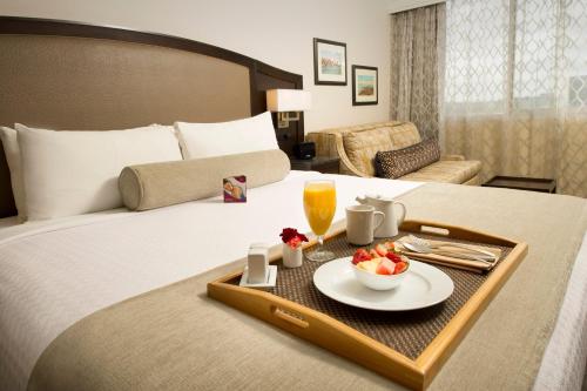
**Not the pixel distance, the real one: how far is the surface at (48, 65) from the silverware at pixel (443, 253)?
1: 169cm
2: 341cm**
1

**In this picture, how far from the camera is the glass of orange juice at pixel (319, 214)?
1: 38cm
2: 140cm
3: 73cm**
2

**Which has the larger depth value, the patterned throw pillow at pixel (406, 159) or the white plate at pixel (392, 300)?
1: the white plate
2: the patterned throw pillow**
2

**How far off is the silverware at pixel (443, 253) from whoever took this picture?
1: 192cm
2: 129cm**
2

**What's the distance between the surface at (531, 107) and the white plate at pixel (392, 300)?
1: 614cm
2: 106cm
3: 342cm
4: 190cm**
3

